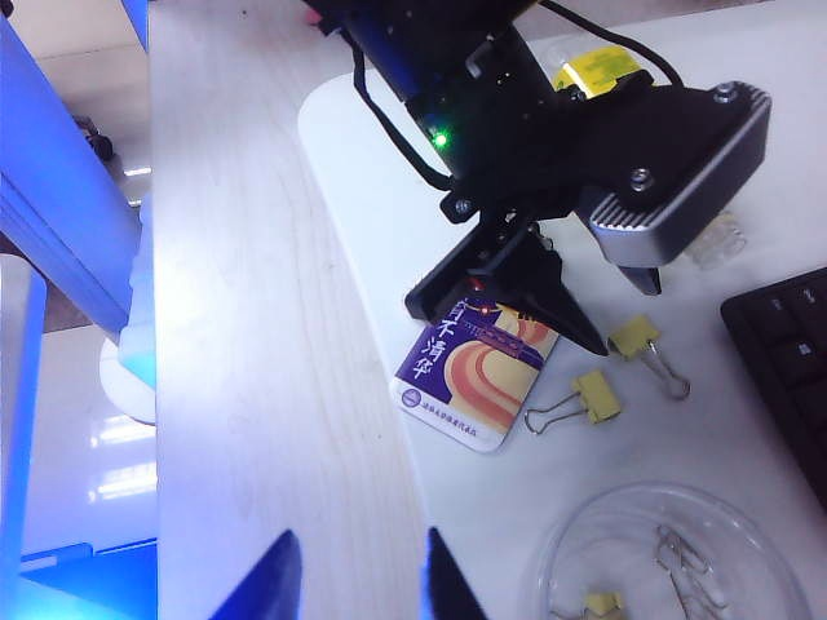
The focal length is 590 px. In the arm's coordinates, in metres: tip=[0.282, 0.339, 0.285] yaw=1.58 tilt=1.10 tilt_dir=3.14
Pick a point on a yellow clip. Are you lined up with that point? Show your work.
Yellow clip: at (601, 406)
Where the gripper would land if lowered straight down: below the image
Gap right in the image ≈ 0.107 m
Gap up in the image ≈ 0.104 m
Image right, in the arm's axes = (cos(yaw), sin(yaw)) = (cos(1.58), sin(1.58)) = (-0.009, 1.000)
Image up, in the arm's axes = (-sin(yaw), cos(yaw)) = (-1.000, -0.009)
Move = gap right * image right + gap up * image up = 0.107 * (-0.009, 1.000) + 0.104 * (-1.000, -0.009) = (-0.105, 0.106) m
Goal = tip + move = (0.282, 0.339) + (-0.105, 0.106) = (0.177, 0.445) m
Distance to move = sqrt((-0.105)^2 + 0.106^2) = 0.149 m
Lined up (within 0.02 m)? 0.149 >= 0.02, so no
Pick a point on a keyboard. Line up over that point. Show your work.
Keyboard: at (777, 322)
Where the gripper would land if lowered straight down: below the image
Gap right in the image ≈ 0.203 m
Gap up in the image ≈ 0.148 m
Image right, in the arm's axes = (cos(yaw), sin(yaw)) = (cos(1.58), sin(1.58)) = (-0.009, 1.000)
Image up, in the arm's axes = (-sin(yaw), cos(yaw)) = (-1.000, -0.009)
Move = gap right * image right + gap up * image up = 0.203 * (-0.009, 1.000) + 0.148 * (-1.000, -0.009) = (-0.150, 0.202) m
Goal = tip + move = (0.282, 0.339) + (-0.150, 0.202) = (0.132, 0.541) m
Distance to move = sqrt((-0.150)^2 + 0.202^2) = 0.252 m
Lined up before the move (within 0.02 m)? 0.252 >= 0.02, so no
